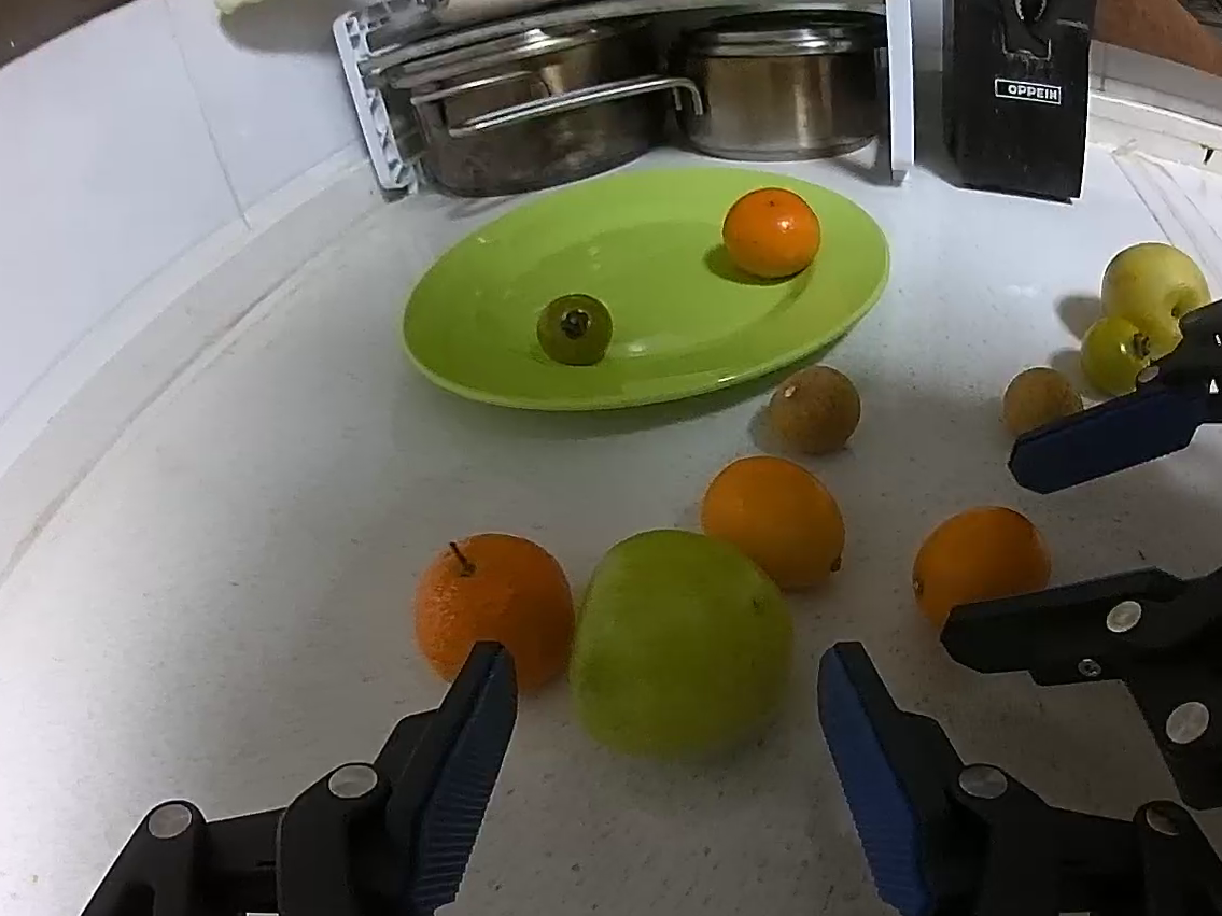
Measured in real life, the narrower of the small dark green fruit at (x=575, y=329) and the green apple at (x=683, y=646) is the small dark green fruit.
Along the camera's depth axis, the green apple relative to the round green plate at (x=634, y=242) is closer.
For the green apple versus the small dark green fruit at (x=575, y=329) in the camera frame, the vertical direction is down.
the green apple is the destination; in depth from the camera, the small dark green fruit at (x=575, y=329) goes closer
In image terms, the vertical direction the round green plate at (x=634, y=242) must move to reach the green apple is down.
